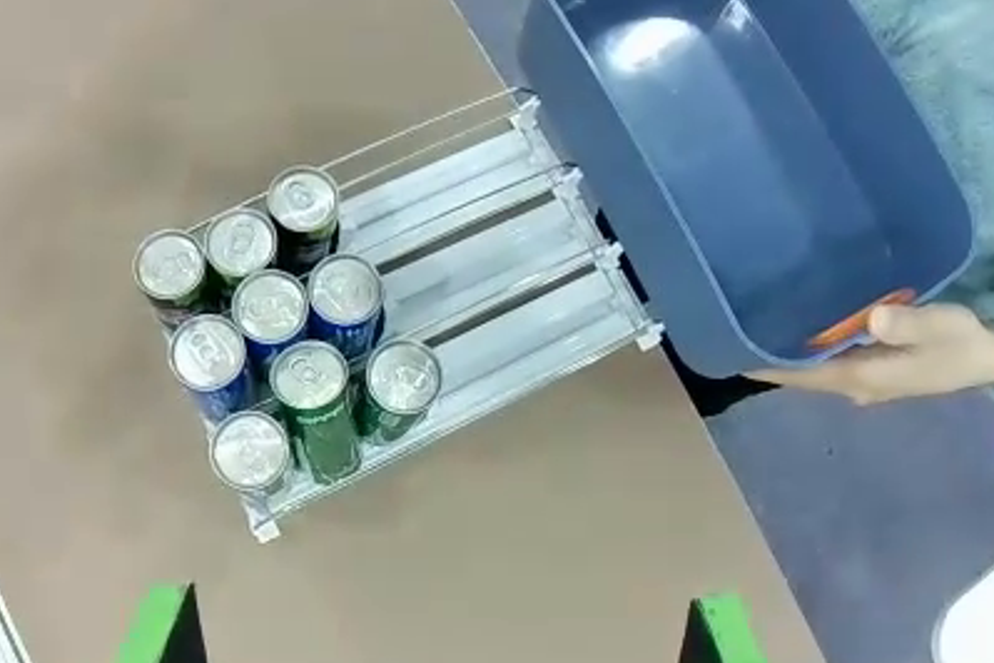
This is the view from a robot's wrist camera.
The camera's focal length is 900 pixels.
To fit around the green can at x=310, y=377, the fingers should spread 44 millimeters.
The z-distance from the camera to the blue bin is 566 millimeters.
